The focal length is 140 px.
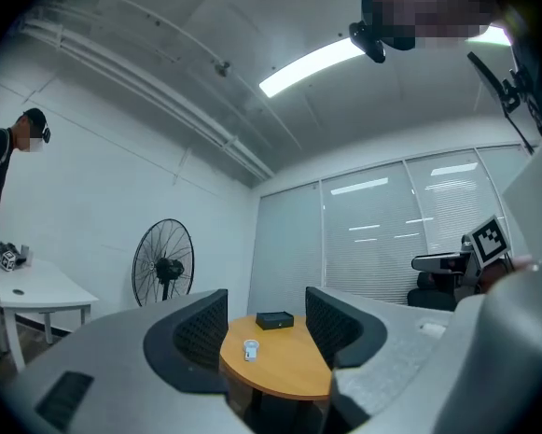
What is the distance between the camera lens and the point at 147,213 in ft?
4.366

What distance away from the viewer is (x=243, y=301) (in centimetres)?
197.0

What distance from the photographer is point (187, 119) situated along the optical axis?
143.1 cm

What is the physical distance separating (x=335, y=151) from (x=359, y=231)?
1.255m

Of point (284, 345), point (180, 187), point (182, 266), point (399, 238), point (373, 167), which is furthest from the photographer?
point (180, 187)

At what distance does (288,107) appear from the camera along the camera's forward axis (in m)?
2.086

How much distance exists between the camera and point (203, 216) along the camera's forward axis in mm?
1911

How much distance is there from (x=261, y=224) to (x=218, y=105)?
7.598 feet

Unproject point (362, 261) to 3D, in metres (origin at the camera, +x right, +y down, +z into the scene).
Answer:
(0.954, 0.469, 1.291)

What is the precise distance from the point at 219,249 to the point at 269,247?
29.17 inches

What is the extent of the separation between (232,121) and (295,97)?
1217 mm

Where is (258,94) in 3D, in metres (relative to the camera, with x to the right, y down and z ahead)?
(-0.145, -1.518, 1.416)

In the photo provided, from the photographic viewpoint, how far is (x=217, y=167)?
2283 millimetres

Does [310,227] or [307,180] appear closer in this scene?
[310,227]

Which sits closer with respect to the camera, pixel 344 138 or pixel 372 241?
pixel 372 241

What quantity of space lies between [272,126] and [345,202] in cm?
202.5

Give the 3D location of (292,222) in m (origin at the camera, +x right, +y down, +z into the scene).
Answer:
(0.307, 0.080, 1.998)

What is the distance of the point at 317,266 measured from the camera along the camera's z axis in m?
1.568

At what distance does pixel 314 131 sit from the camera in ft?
7.625

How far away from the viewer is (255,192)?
2.718 meters

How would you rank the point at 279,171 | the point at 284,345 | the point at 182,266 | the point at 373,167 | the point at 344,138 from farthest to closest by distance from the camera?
the point at 279,171 → the point at 344,138 → the point at 373,167 → the point at 182,266 → the point at 284,345

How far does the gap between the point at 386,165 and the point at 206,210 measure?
2505mm

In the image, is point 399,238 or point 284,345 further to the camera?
point 399,238
